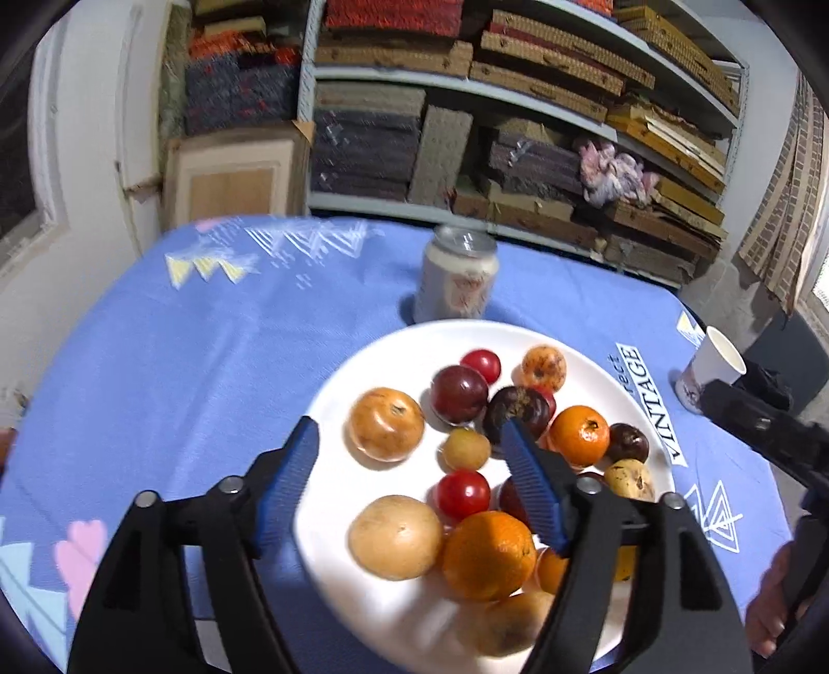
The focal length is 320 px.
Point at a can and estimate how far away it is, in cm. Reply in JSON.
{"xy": [459, 280], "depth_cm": 24.1}
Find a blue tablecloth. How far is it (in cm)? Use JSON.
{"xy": [208, 337], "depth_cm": 24.1}
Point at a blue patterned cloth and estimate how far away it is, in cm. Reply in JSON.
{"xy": [208, 363], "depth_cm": 22.2}
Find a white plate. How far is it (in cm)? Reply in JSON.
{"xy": [363, 591], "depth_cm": 11.5}
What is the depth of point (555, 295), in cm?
36.6
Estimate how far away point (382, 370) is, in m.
0.216
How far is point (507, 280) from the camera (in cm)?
37.3
